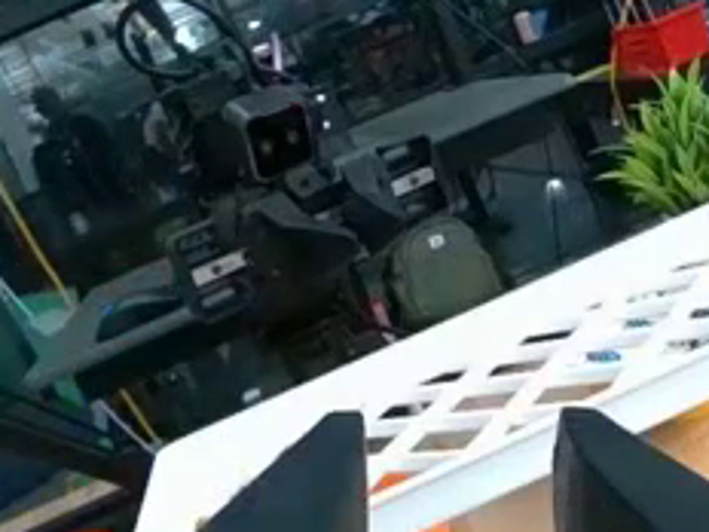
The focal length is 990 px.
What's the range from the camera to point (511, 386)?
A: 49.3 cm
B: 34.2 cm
B
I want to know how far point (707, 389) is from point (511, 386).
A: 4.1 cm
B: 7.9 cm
B
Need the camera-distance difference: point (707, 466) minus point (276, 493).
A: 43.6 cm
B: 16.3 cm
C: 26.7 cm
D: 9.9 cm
A
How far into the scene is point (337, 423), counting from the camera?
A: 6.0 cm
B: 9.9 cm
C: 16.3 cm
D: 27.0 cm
B
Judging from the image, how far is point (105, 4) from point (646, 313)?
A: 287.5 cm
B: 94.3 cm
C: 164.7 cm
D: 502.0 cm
A
